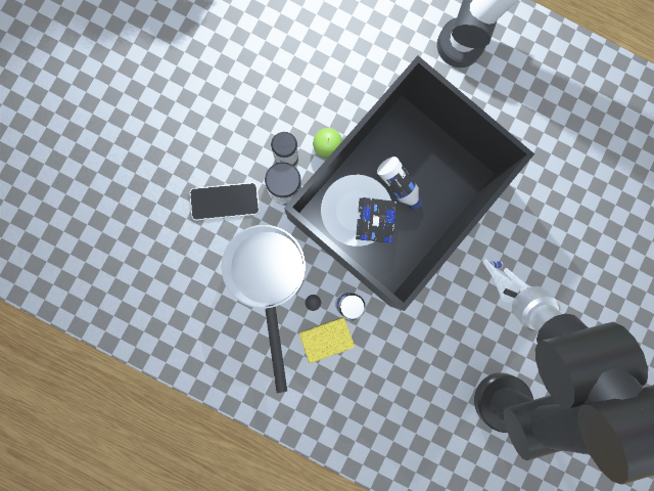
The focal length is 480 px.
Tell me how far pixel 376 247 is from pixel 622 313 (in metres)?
0.583

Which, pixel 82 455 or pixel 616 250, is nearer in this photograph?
pixel 616 250

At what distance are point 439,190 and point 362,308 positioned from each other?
1.143ft

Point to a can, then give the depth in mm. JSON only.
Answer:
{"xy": [282, 182], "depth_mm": 978}

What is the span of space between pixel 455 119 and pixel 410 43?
238 mm

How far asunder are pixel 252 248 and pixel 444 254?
1.368ft

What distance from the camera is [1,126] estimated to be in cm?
107.4

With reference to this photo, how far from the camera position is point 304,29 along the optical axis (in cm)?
111.6

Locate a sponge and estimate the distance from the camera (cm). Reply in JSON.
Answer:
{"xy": [326, 340], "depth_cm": 104.3}

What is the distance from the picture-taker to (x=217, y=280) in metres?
1.068

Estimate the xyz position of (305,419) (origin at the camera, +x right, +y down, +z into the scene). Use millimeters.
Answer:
(-48, 381, 1054)

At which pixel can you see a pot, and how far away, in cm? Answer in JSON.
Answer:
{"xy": [265, 278], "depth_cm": 106.8}

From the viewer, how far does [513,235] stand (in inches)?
43.34

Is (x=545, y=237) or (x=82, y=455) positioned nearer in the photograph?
(x=545, y=237)

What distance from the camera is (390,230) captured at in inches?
40.92

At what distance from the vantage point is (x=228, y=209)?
1.072 m

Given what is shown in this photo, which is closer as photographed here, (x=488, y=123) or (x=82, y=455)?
(x=488, y=123)

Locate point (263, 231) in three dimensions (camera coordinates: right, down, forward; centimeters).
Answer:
(-14.1, -3.1, 106.6)

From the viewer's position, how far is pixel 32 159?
1.071m

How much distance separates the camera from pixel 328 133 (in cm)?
104.0
